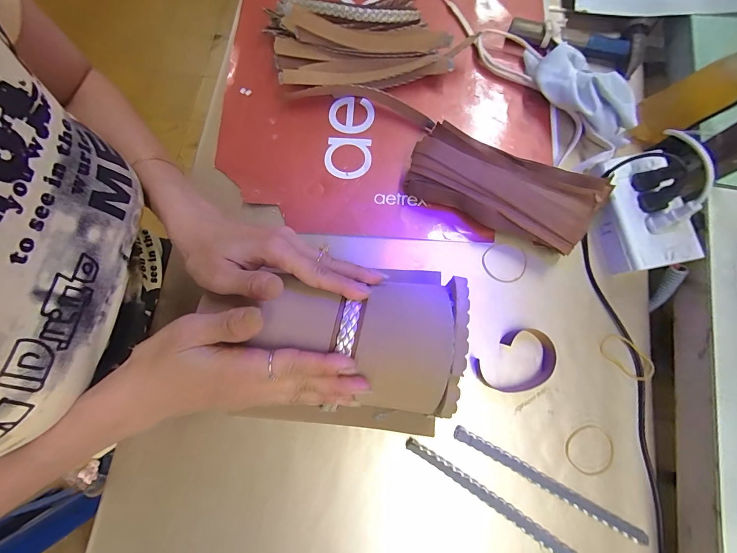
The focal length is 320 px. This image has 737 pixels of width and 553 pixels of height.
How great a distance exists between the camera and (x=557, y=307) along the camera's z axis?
1.149ft

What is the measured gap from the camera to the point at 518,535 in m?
0.303

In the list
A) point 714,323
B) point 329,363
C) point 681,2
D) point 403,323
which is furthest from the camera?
point 681,2

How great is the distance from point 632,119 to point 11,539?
47.82 inches

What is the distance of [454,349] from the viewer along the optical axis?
23.4 cm

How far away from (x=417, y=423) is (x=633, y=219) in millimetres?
303

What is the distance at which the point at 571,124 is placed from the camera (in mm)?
384

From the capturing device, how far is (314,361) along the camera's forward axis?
219 mm

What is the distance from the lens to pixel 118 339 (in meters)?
0.302

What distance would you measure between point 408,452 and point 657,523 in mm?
240

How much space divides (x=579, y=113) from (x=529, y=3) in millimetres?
189

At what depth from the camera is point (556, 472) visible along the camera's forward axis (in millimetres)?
316

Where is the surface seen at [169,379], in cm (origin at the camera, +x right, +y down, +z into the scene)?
(-12.9, 6.7, 21.0)

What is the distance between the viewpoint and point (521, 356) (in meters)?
0.339

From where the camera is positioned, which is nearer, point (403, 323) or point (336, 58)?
point (403, 323)

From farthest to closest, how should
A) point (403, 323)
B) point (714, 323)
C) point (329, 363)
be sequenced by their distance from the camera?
point (714, 323), point (403, 323), point (329, 363)

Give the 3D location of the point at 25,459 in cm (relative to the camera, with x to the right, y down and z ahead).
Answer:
(-22.2, 11.9, 21.0)

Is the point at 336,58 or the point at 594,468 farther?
the point at 336,58

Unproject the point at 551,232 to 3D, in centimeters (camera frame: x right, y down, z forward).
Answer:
(18.3, -4.4, 32.5)

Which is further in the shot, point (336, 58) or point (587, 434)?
point (336, 58)

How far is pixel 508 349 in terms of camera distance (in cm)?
34.0

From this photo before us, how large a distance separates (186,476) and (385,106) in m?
0.462

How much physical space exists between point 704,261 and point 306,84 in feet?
1.549
